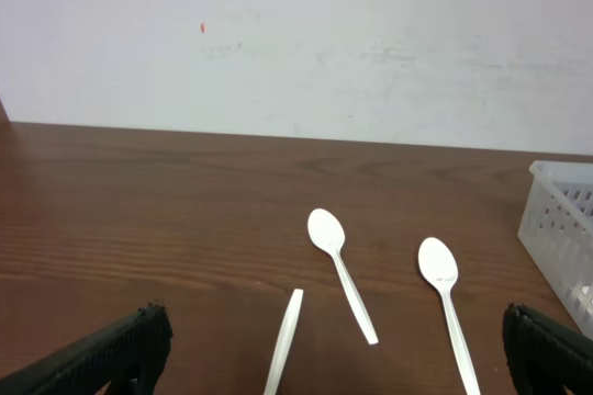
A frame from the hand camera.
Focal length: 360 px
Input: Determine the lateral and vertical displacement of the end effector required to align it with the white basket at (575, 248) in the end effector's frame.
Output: Move the gripper 20.7 cm right and 9.9 cm down.
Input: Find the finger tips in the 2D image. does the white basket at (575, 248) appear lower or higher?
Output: In the 2D image, the white basket at (575, 248) appears higher than the finger tips.
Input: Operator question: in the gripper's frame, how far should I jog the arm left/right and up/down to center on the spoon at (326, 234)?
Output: In the gripper's frame, pointing the fingers straight at the spoon at (326, 234) calls for a shift of 0.7 cm left and 13.2 cm down.
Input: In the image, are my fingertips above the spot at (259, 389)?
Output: Yes.
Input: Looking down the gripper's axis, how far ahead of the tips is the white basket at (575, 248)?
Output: Roughly 18.2 cm.
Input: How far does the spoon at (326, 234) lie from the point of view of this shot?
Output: 38.4 cm from the camera.
